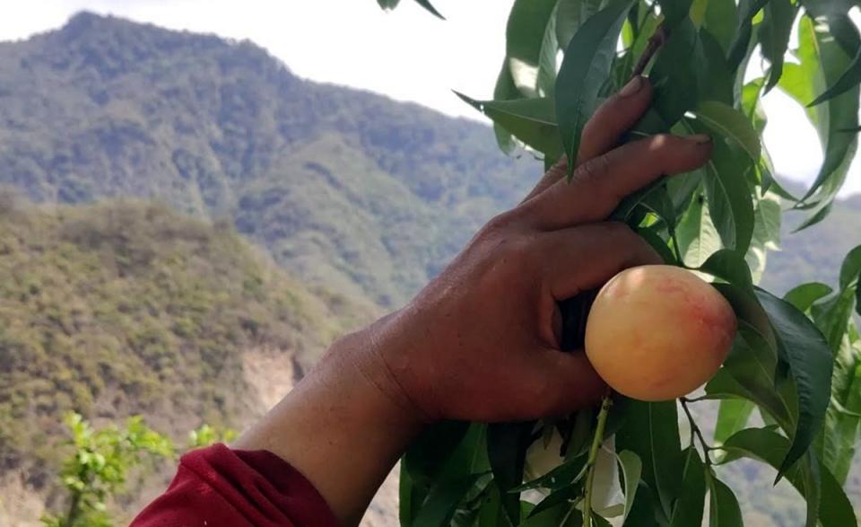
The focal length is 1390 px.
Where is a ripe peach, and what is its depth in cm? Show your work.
Location: (657, 332)
Edges: (586, 345), (734, 320)
Size in pixels = sqrt((734 - 586)**2 + (345 - 320)**2) = 150 px
Real size ~ 6.8 cm
Depth = focal length * real size / size in pixels = 1390 * 6.8 / 150 = 63.0 cm
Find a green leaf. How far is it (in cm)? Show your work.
Location: (802, 369)
Edges: (791, 304), (809, 446)
Size in pixels = sqrt((809 - 791)**2 + (446 - 304)**2) = 143 px
Real size ~ 6.3 cm
Depth = focal length * real size / size in pixels = 1390 * 6.3 / 143 = 61.2 cm
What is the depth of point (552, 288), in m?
0.677
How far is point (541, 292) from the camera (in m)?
0.678
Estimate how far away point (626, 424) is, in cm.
69.0
